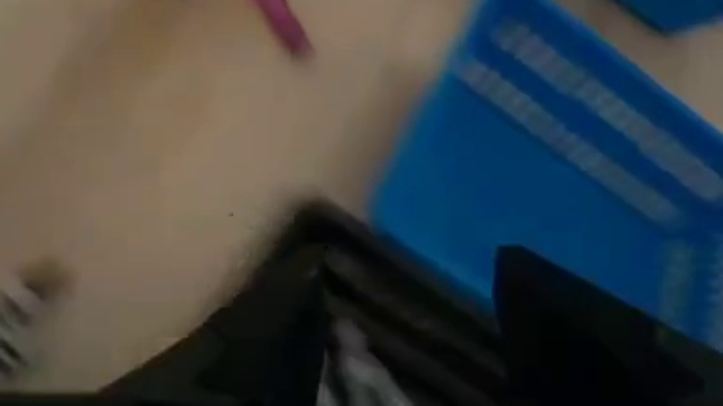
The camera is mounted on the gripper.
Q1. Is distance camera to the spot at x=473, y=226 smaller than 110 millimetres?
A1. No.

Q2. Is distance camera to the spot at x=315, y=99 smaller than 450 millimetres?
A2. Yes.

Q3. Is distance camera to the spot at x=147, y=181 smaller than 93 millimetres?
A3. No.

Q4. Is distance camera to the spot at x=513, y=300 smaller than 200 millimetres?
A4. Yes.

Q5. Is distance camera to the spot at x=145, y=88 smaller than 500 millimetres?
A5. Yes.

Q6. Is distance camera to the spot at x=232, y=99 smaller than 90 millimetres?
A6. No.

